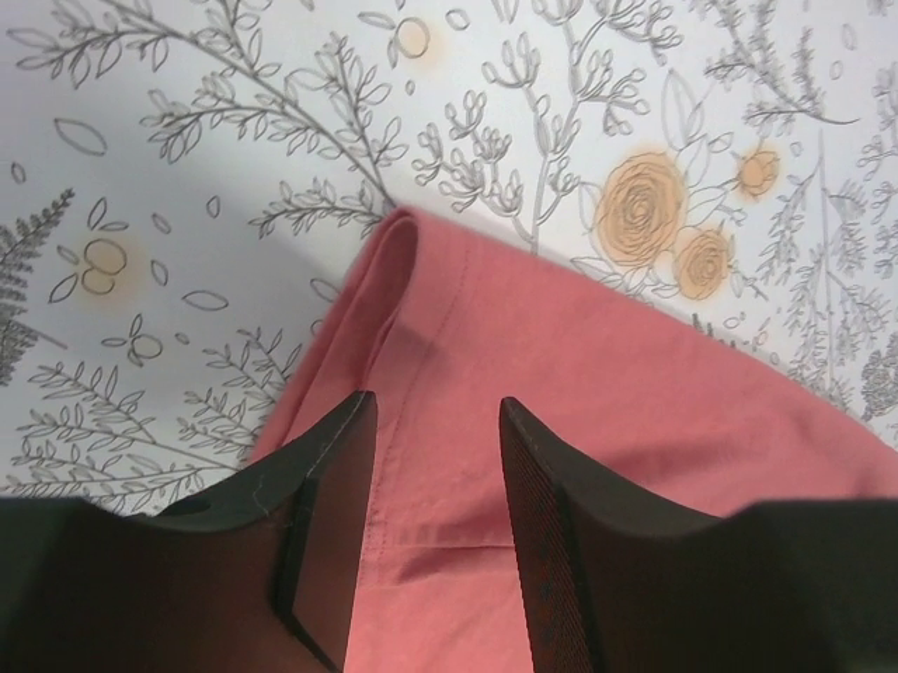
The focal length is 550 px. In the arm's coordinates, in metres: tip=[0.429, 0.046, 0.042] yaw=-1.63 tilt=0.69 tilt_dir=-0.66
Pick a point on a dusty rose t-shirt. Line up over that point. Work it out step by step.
Dusty rose t-shirt: pixel (446, 323)
Where the gripper would land: (408, 384)
Gap right in the picture ≈ 0.010 m
Gap up in the picture ≈ 0.020 m
Picture right, in the arm's axes = (cos(yaw), sin(yaw)) = (cos(-1.63), sin(-1.63)) = (-0.059, -0.998)
Picture up, in the arm's axes = (-sin(yaw), cos(yaw)) = (0.998, -0.059)
Move = gap right · picture right + gap up · picture up = 0.010 · (-0.059, -0.998) + 0.020 · (0.998, -0.059) = (0.019, -0.011) m
New position = tip + move = (0.429, 0.046) + (0.019, -0.011) = (0.448, 0.035) m
Length of the move = √(0.019² + (-0.011)²) = 0.022 m
Lined up to begin with (within 0.02 m)? 0.022 ≥ 0.02, so no
